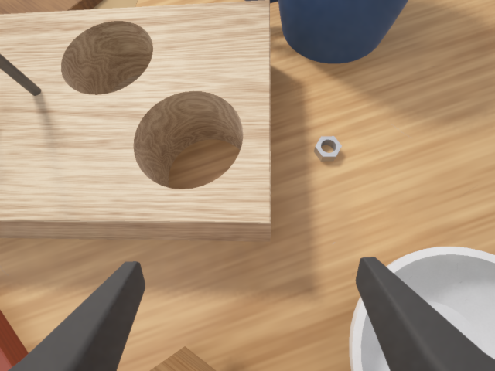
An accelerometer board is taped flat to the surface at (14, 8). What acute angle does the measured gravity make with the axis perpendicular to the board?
0 deg
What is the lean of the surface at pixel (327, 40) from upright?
8 deg
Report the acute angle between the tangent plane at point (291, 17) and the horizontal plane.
82 deg
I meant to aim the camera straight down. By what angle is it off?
20 deg
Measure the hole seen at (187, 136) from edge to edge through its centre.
4.9 cm
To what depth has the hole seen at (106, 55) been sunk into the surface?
4.0 cm
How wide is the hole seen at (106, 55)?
4.8 cm
